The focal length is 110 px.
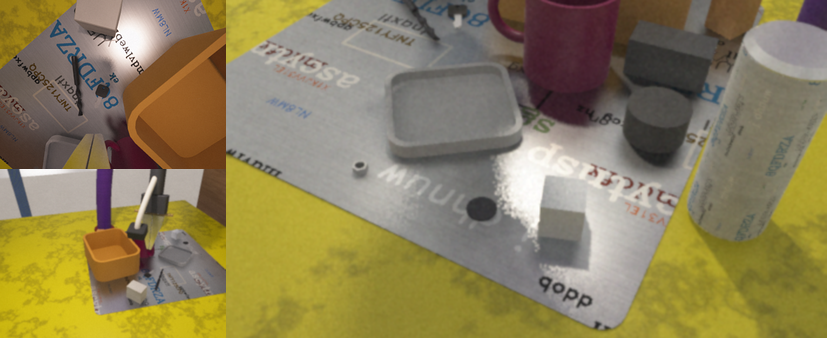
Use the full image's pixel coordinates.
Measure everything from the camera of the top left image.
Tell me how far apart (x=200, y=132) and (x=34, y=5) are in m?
0.331

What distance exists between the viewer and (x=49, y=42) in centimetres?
16.1

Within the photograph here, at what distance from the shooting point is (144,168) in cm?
14.3

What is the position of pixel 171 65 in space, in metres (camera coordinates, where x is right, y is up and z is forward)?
(0.061, 0.020, 0.112)

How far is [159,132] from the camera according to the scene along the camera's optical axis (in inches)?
7.59

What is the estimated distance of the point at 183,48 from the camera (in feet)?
0.404

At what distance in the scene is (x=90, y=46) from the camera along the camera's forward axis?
16.1 cm

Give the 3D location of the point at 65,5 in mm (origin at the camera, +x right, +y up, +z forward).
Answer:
(-66, 110, 149)

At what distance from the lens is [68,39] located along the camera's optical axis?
15.9 centimetres

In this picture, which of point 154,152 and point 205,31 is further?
point 205,31

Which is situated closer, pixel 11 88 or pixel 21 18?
pixel 21 18

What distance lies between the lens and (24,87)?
7.06 inches

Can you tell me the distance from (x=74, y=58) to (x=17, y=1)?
0.107 metres

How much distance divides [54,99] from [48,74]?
0.042m

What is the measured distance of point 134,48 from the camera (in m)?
0.161

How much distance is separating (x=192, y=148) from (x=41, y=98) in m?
0.285

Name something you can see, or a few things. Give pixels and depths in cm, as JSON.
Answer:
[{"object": "bin", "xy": [184, 108], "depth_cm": 18.0}, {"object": "block", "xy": [99, 15], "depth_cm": 11.3}, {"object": "key", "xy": [101, 94], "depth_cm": 17.6}, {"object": "tray", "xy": [58, 151], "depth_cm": 20.8}, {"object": "mug", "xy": [129, 155], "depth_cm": 16.2}]

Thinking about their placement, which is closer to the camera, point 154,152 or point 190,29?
point 154,152
